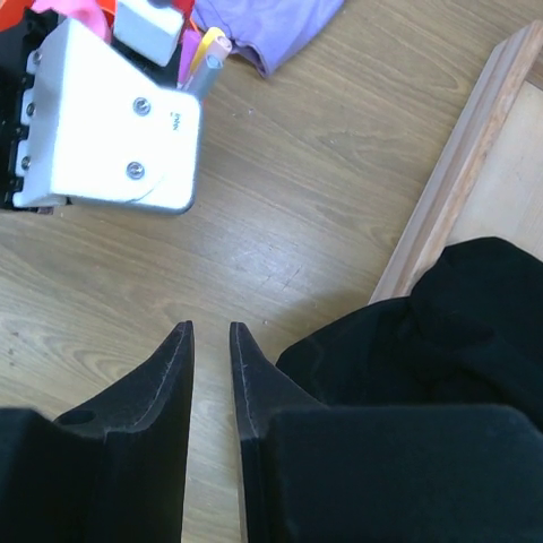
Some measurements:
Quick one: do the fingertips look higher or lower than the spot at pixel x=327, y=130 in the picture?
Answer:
Lower
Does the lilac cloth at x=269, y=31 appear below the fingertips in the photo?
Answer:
No
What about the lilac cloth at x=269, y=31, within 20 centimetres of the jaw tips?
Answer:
No
